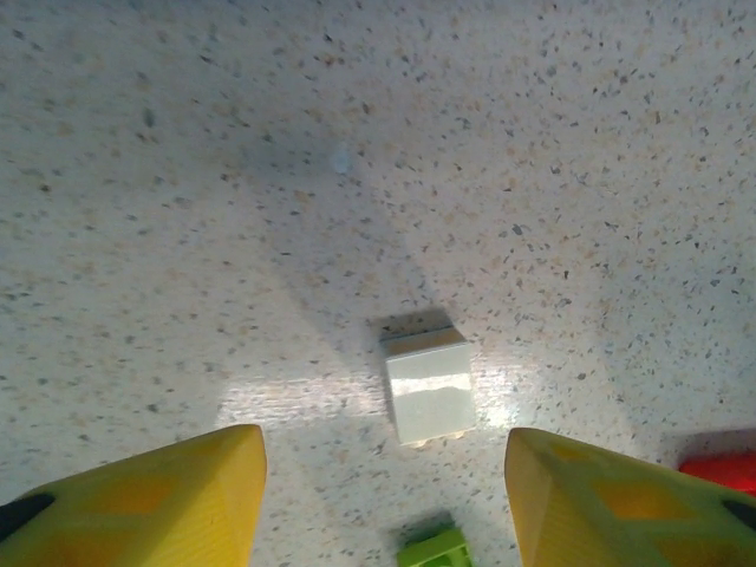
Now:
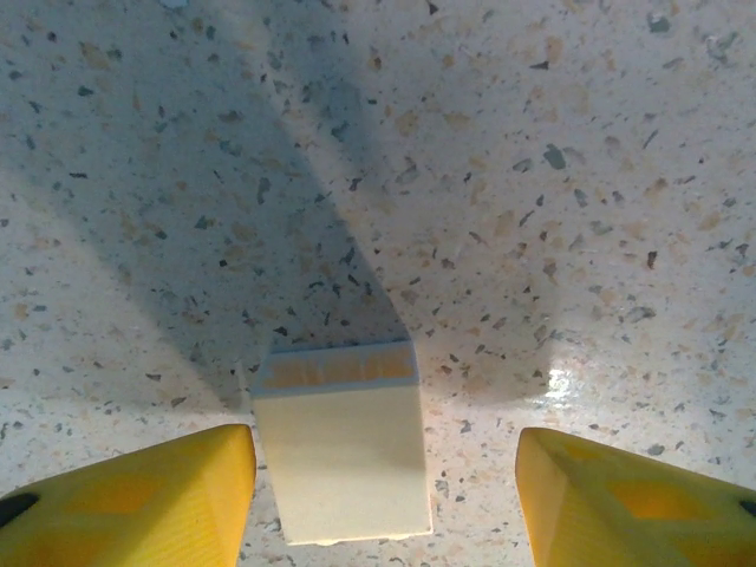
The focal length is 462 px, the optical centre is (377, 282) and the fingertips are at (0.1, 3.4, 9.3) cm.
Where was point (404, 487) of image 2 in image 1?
[456, 396]
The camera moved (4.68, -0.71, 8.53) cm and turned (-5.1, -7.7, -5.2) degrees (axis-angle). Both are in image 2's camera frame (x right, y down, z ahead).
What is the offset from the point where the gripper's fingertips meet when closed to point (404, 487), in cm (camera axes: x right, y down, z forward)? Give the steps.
Same point in image 1: (456, 396)
Lens distortion: small
With the camera's turn undone = (456, 396) rotated by (5.1, 7.7, 5.2) degrees = (511, 366)
Shift in y = 366 − 487 = -121 px
Pixels from centre = 366 − 282 = 84 px
Depth = (focal length × move down − pixels from centre × move ahead) ÷ shift = (462 × (-0.71) − 84 × 8.53) ÷ (-121) = (-328.02 − 716.52) ÷ (-121) = -1044.54 ÷ (-121) = 8.6 cm
Right of the camera = (x − centre x) × depth ÷ focal length = (404 − 377) × 8.6 ÷ 462 = 0.5 cm
Down from the camera = (y − centre y) × depth ÷ focal length = (487 − 282) × 8.6 ÷ 462 = 3.8 cm
From the fingertips = (right, down, depth) − fingertips = (0.5, 3.8, 8.6) − (0.1, 3.4, 9.3) = (0.4, 0.4, -0.7) cm
Between the fingers? yes
